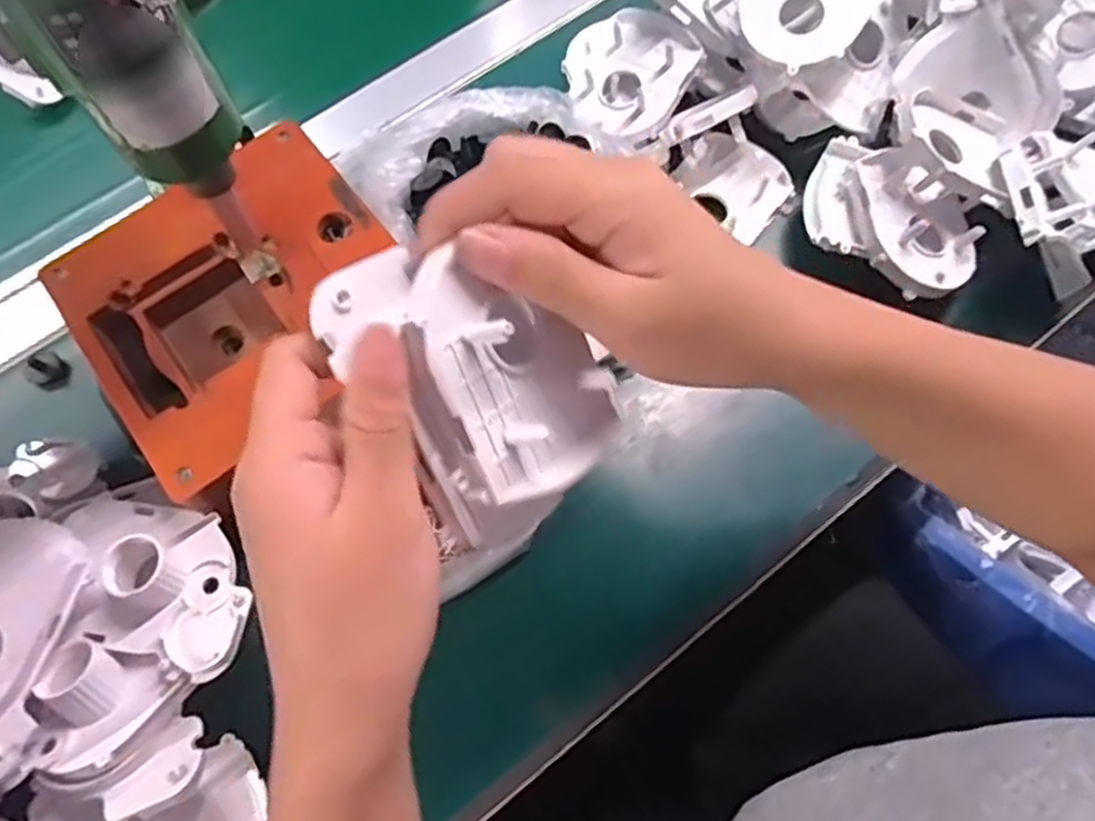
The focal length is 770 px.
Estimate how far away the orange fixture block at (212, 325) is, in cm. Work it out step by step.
Endpoints: (103, 396), (382, 224)
True size ≈ 16.6 cm
Size in the image = √((382 − 103)² + (396 − 224)²) = 328 px
Depth = focal length × true size / size in the image = 770 × 16.6 / 328 = 39.0 cm
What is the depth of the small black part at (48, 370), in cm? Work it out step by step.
Endpoints: (25, 369), (72, 369)
True size ≈ 2.7 cm
Size in the image = 72 − 25 = 47 px
Depth = focal length × true size / size in the image = 770 × 2.7 / 47 = 44.2 cm
